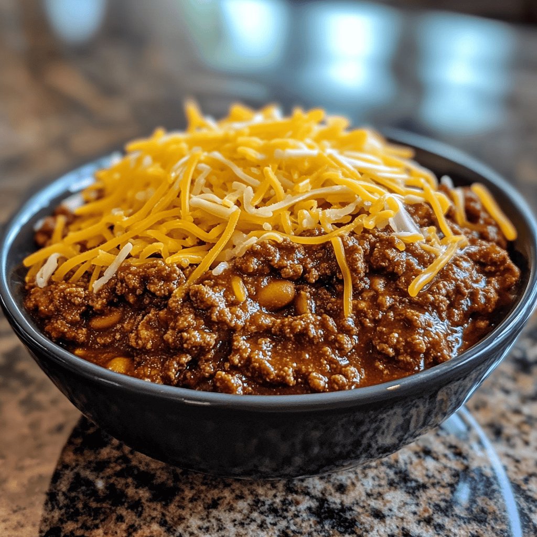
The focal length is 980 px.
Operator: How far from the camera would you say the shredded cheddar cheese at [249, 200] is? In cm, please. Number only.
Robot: 31.6
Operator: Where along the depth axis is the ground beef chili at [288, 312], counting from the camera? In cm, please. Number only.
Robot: 30.8
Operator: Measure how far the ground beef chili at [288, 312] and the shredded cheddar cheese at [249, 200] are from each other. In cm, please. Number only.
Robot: 3.9
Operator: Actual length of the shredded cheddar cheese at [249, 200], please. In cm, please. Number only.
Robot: 14.0
